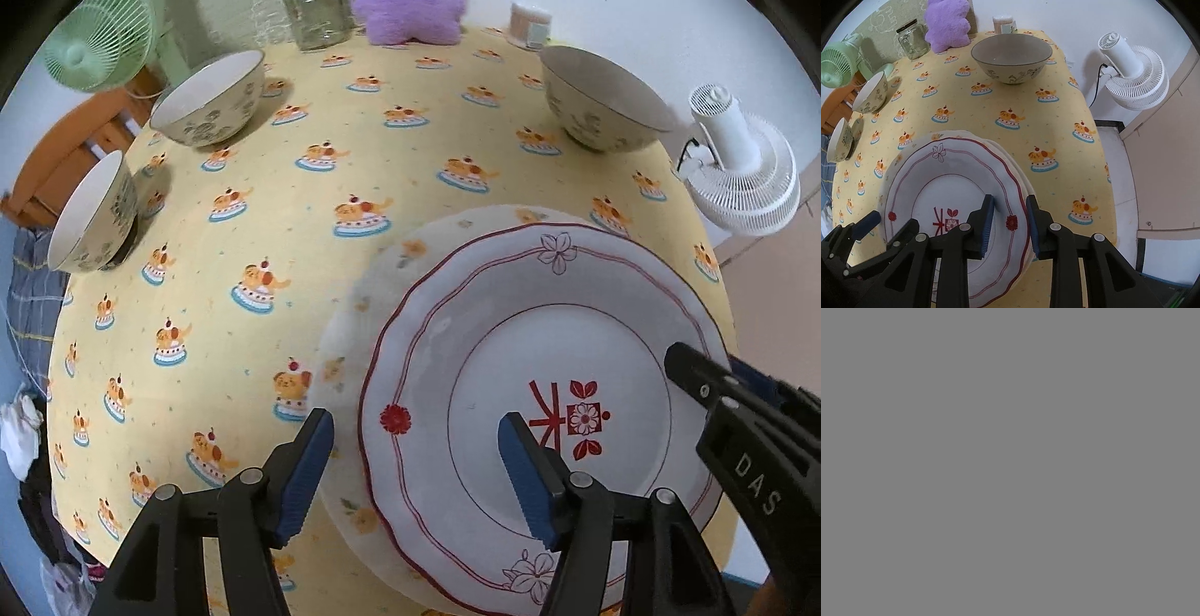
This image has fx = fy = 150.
depth to the cream plate at (934, 136) (cm):
14.6
the point at (1098, 90) camera depth (cm):
43.0
straight-line distance the cream plate at (934, 136) to the point at (980, 235) (cm):
12.1
the point at (1061, 103) z distance from camera (cm):
22.0
